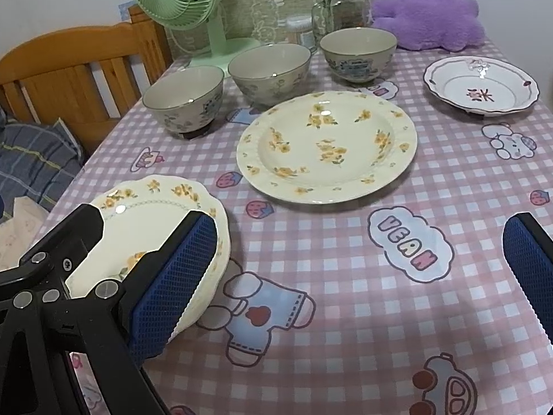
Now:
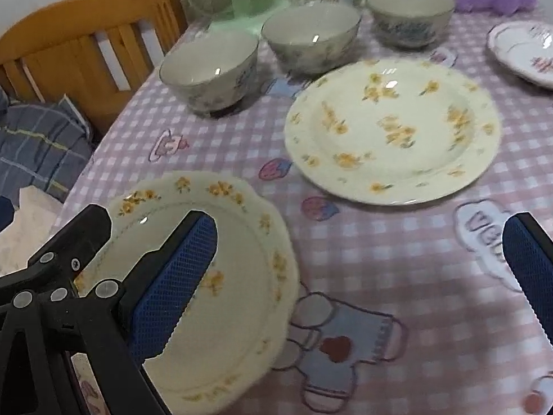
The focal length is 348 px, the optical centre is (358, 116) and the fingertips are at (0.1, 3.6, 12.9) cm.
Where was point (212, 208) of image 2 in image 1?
[176, 205]
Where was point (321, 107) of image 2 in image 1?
[269, 131]
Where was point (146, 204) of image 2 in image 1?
[124, 200]
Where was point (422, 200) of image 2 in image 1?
[334, 201]
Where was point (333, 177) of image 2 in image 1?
[267, 182]
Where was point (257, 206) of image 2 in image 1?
[208, 202]
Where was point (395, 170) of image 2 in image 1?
[322, 180]
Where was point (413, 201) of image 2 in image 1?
[327, 202]
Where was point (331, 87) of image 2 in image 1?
[279, 115]
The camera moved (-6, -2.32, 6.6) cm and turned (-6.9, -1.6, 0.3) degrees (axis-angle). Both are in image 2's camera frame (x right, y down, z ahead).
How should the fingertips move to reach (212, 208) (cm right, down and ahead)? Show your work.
In image 1: (176, 205)
Lens distortion: too large to triangulate
Estimated depth ≈ 27.2 cm
Right of the camera ≈ -12.5 cm
Down from the camera ≈ 7.9 cm
From the fingertips = (right, down, depth) − fingertips = (-12.5, 7.9, 27.2) − (0.1, 3.6, 12.9) = (-12.6, 4.3, 14.3) cm
Would the fingertips close on that exact spot? no
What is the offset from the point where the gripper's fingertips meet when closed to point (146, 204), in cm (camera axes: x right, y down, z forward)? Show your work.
In image 1: (124, 200)
Lens distortion: too large to triangulate
Estimated depth ≈ 26.7 cm
Right of the camera ≈ -19.4 cm
Down from the camera ≈ 8.0 cm
From the fingertips = (right, down, depth) − fingertips = (-19.4, 8.0, 26.7) − (0.1, 3.6, 12.9) = (-19.5, 4.4, 13.8) cm
Would the fingertips close on that exact spot? no
